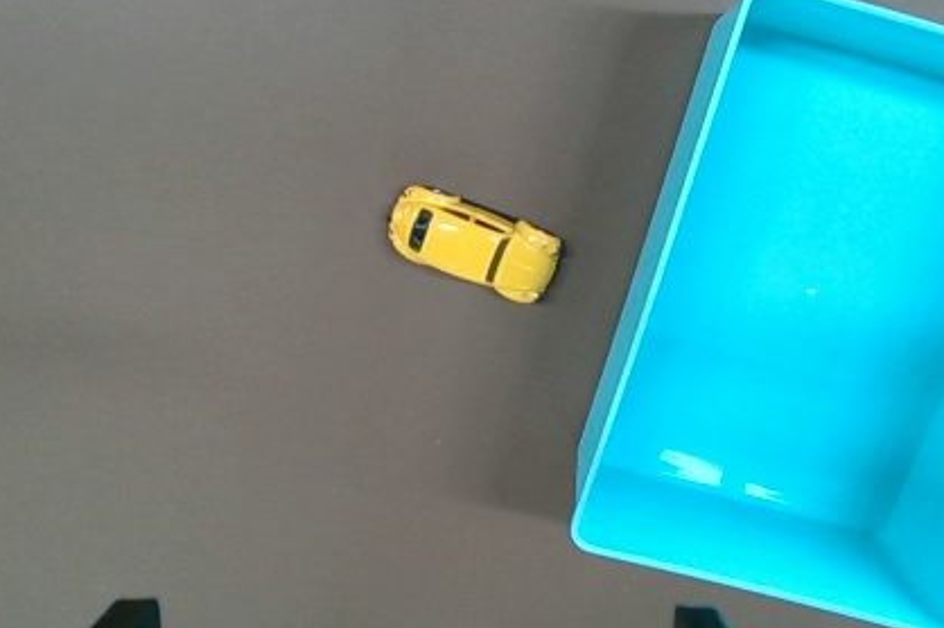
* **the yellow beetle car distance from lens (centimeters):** 52.9
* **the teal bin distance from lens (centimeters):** 53.9
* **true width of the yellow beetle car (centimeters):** 4.6
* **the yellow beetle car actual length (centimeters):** 10.5
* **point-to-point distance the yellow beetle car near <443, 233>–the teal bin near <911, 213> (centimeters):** 28.9
